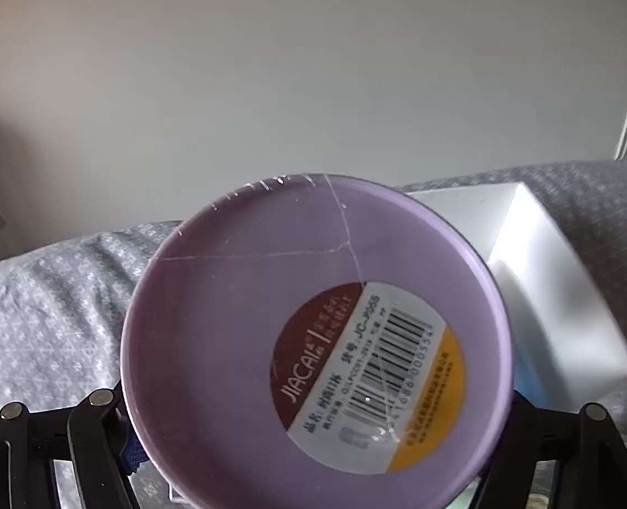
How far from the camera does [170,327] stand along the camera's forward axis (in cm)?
7.3

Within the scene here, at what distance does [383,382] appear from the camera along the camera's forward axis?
71mm

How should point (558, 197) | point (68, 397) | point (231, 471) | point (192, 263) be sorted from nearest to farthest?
point (231, 471) < point (192, 263) < point (68, 397) < point (558, 197)

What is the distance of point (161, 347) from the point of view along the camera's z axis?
70 mm

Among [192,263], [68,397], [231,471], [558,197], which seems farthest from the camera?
[558,197]

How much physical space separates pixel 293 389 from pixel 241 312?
21mm

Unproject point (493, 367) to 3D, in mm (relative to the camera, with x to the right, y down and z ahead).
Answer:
(43, 27, 71)

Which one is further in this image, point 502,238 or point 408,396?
point 502,238

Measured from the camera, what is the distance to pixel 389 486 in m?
0.06

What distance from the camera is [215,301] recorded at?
77 millimetres

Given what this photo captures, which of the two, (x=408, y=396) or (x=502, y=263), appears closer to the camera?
(x=408, y=396)

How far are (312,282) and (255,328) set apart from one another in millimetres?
17

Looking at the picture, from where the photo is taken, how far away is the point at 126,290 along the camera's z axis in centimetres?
32.7

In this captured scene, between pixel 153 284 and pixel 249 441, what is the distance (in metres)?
0.04

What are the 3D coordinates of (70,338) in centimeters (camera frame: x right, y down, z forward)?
(-25.6, 9.4, 28.9)

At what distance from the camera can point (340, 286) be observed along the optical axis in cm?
8.1

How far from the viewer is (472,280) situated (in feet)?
0.27

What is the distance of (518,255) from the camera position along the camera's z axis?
0.922 feet

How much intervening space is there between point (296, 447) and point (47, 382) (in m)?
0.34

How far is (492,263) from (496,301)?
0.28m

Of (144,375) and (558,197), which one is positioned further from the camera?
(558,197)

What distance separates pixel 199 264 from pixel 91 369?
284mm

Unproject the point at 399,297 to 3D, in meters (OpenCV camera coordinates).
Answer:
(0.021, 0.011, 0.080)
